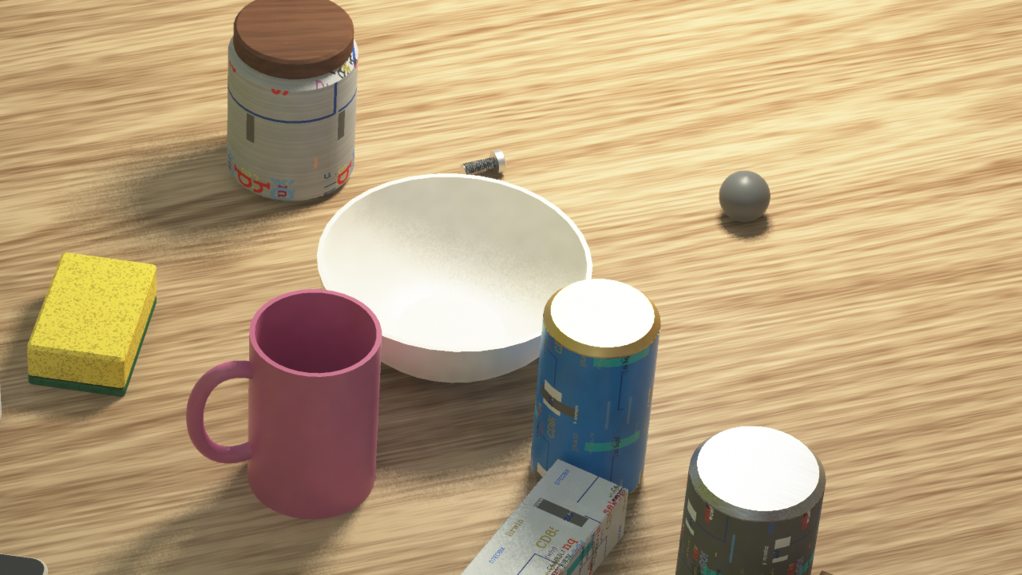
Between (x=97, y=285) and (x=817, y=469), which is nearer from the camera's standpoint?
(x=817, y=469)

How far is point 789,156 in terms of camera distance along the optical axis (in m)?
2.28

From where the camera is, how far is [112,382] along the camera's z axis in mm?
2058

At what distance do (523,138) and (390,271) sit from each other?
17.7 centimetres

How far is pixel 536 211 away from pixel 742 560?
337 millimetres

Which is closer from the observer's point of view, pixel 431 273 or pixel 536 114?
pixel 431 273

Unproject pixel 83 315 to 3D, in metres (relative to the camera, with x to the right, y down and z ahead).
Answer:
(-0.252, 0.017, 2.073)

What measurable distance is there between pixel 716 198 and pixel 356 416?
378 millimetres

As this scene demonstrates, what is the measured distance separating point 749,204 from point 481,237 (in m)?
0.17

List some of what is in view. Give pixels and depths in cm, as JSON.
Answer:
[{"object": "bolt", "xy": [486, 164], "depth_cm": 223.8}, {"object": "sponge", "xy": [92, 324], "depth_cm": 206.8}]

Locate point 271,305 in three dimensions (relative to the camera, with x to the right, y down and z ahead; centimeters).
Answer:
(-13.5, 1.0, 197.1)

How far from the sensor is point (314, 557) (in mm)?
1975

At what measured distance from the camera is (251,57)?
2.15 meters

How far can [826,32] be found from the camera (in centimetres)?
238.5

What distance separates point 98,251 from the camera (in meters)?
2.17

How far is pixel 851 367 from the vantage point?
6.971ft

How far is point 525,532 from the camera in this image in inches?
76.65

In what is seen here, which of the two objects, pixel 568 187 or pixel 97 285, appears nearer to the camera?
pixel 97 285
